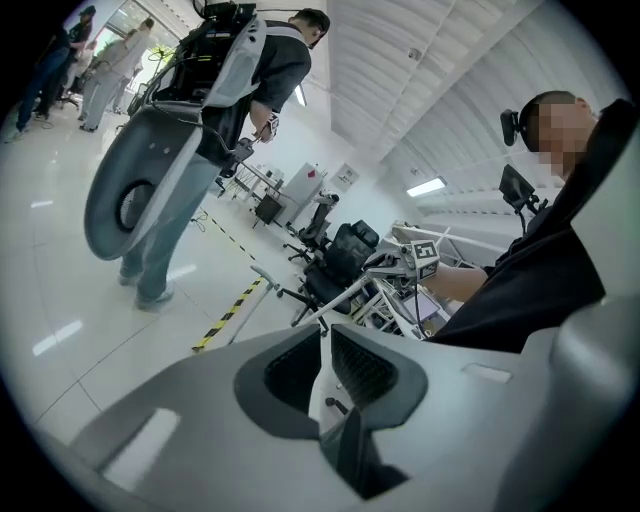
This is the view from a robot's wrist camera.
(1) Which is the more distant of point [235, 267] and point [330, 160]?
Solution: point [330, 160]
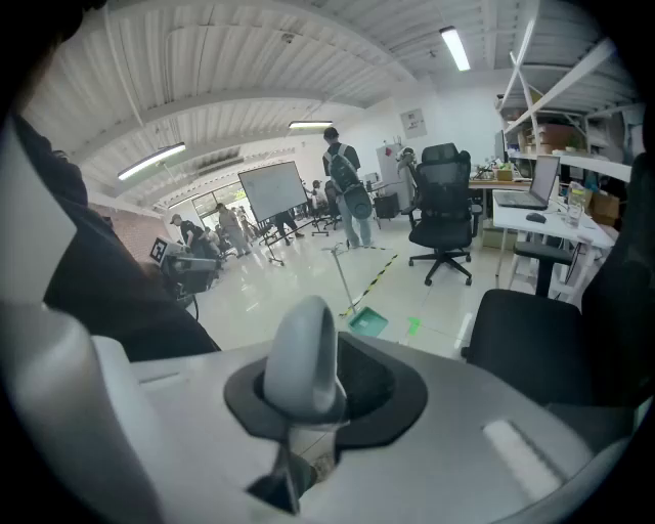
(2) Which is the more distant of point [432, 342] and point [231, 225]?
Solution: point [231, 225]
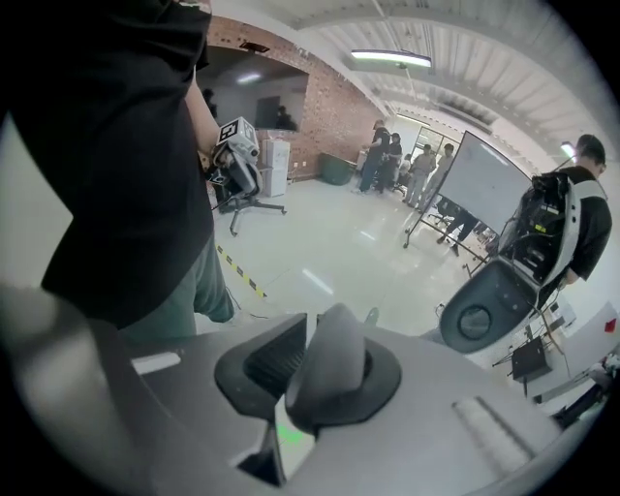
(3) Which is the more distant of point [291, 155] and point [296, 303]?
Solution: point [291, 155]
